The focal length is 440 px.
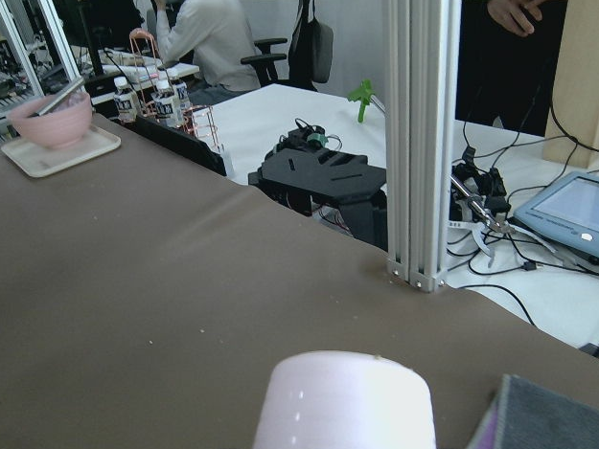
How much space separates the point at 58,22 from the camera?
121.4 centimetres

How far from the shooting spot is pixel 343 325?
498 mm

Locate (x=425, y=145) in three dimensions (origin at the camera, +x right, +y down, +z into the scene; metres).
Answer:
(0.124, -0.078, 0.438)

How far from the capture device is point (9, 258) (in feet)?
2.332

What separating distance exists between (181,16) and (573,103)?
6.505 feet

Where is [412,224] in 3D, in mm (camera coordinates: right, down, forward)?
(127, 0, 497)

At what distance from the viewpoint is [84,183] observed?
92.2 centimetres

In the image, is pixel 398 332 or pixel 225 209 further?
pixel 225 209

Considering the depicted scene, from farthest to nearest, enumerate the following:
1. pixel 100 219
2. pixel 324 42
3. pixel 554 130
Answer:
pixel 324 42 > pixel 554 130 > pixel 100 219

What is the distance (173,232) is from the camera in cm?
71.5

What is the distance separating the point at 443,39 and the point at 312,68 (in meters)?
2.269

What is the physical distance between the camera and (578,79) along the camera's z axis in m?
0.837

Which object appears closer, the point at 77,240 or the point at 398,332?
the point at 398,332

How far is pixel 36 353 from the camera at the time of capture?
20.63 inches

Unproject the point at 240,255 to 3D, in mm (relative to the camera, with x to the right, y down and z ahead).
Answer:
(-85, 44, 637)

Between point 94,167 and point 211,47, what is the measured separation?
5.235ft

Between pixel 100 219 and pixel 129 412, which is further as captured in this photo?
pixel 100 219

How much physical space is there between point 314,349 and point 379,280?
0.430 feet

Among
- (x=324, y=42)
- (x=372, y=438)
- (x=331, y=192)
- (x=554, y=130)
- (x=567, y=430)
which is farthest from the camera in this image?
(x=324, y=42)

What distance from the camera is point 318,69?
251.9cm

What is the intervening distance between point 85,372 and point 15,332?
145mm

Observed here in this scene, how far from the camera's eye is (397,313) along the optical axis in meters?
0.502

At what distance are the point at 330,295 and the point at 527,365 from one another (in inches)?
8.70
